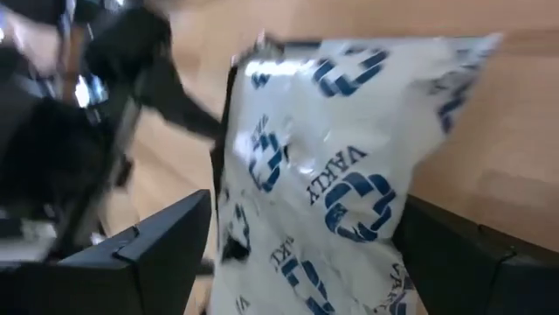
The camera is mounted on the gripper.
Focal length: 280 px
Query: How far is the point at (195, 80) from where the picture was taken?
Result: 317 millimeters.
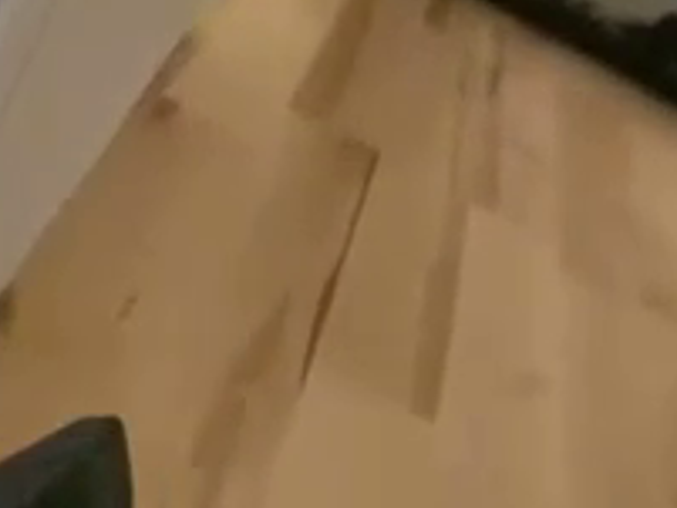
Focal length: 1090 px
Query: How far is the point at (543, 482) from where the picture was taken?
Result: 293 millimeters.
